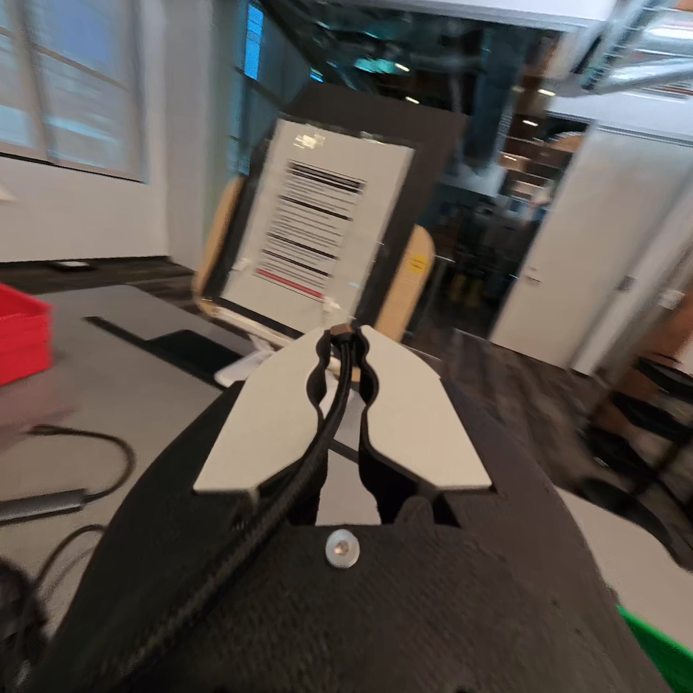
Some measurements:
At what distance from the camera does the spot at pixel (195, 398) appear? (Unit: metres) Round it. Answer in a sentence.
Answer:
From the lens, the spot at pixel (195, 398) is about 0.47 metres away.
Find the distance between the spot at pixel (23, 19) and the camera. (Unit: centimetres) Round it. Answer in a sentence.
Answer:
The spot at pixel (23, 19) has a depth from the camera of 187 centimetres.
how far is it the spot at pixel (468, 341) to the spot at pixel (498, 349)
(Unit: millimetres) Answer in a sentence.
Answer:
As the crow flies, the spot at pixel (468, 341) to the spot at pixel (498, 349) is 388 millimetres.
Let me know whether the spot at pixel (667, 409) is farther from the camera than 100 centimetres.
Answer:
yes
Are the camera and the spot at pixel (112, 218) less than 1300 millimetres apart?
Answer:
no
